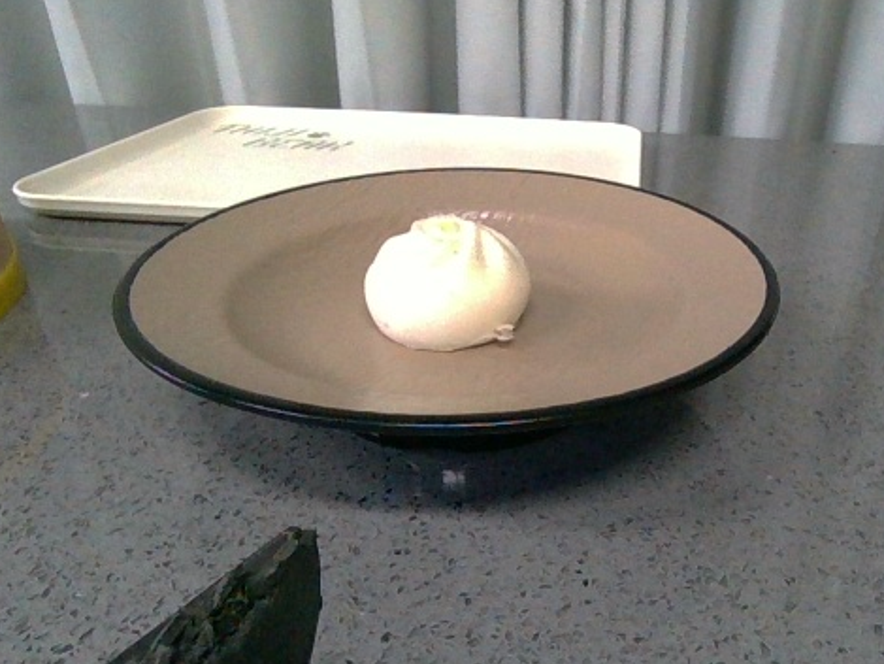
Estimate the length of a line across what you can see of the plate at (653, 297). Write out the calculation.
Actual span ~ 20.4 cm
Edge pixels: (115, 303), (777, 303)
Apparent span = 777 - 115 = 662 px
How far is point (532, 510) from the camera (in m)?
0.224
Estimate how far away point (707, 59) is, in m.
0.661
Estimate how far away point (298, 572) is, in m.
0.091
